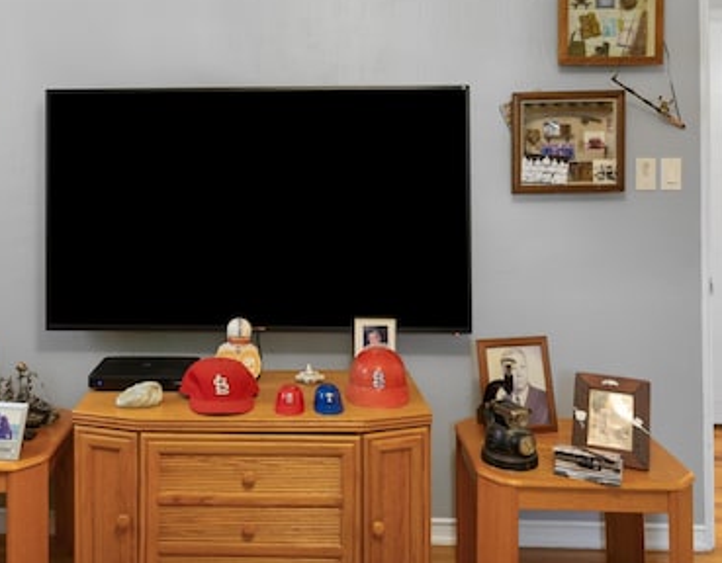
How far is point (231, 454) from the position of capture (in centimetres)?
209

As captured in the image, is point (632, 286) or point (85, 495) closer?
point (85, 495)

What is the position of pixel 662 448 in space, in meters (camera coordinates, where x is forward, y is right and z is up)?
(2.52, 0.94, -0.52)

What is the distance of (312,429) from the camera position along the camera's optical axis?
2100mm

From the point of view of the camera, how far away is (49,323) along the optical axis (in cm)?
236

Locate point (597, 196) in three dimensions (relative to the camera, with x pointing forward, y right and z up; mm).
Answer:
(2687, 817, 306)

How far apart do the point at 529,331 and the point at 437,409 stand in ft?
1.40

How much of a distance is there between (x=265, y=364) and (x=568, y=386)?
3.53 ft

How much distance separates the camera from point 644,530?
8.88 ft

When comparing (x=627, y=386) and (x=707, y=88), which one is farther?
(x=707, y=88)

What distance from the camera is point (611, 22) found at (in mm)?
2592

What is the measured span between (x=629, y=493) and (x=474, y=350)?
2.27 feet

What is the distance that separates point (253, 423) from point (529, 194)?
4.16 feet

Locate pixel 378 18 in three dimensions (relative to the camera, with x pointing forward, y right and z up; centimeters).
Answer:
(254, 6, 93)

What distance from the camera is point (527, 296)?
270 centimetres

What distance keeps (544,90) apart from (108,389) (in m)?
1.79

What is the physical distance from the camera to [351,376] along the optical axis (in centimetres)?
228

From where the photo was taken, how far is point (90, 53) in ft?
8.05

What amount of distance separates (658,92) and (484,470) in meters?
1.45

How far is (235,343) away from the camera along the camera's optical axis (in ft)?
7.66
